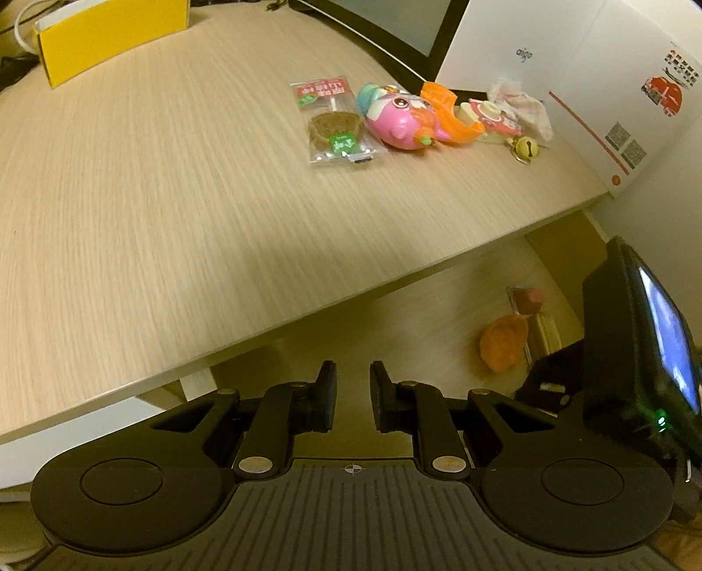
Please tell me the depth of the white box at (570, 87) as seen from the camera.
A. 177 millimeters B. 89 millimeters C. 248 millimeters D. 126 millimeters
C.
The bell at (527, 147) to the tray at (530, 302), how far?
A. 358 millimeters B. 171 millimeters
B.
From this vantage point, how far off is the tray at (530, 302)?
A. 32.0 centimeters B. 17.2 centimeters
A.
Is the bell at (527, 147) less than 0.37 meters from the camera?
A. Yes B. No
A.
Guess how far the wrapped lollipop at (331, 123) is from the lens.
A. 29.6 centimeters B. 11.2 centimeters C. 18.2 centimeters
C.
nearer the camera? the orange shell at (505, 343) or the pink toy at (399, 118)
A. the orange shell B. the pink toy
B.
